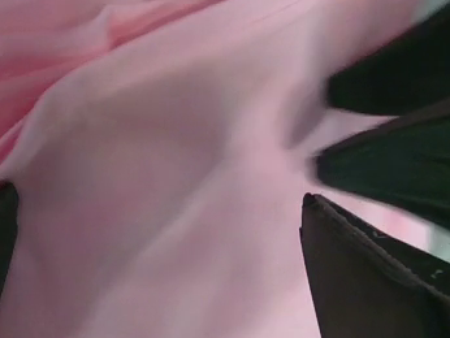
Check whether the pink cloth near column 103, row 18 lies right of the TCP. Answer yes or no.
No.
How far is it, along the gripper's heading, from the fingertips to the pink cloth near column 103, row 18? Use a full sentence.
Looking down the gripper's axis, the fingertips are behind the pink cloth near column 103, row 18 by 4.8 cm.
